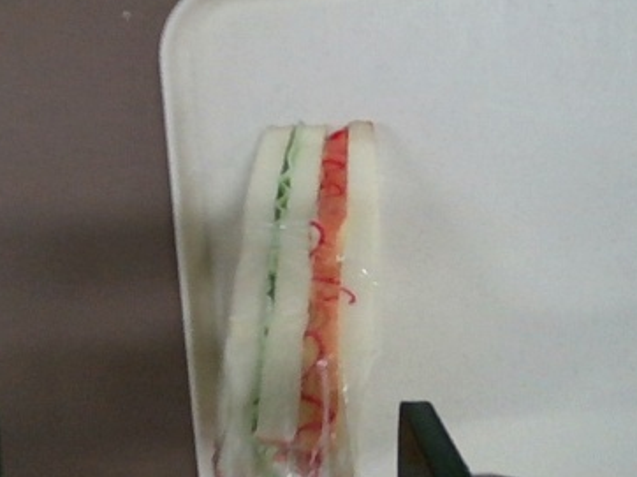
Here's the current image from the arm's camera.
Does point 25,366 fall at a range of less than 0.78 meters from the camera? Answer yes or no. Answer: Yes
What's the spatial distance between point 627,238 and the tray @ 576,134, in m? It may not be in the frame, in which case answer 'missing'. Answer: 0.050 meters
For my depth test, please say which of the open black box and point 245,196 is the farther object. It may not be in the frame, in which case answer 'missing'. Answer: missing
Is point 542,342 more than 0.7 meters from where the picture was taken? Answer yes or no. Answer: No
